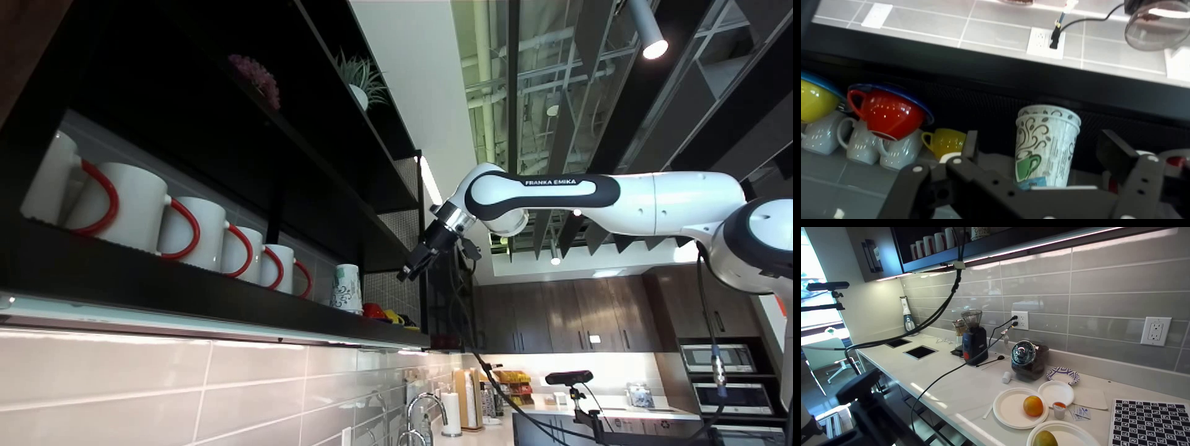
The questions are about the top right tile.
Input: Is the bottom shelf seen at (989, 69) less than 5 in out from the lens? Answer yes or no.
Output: No
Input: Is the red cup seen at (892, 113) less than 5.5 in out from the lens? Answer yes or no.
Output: No
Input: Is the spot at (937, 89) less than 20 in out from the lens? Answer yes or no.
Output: Yes
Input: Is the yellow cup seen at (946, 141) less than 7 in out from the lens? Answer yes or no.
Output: No
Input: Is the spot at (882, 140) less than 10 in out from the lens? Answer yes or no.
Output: No
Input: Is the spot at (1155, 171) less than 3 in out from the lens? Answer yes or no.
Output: No
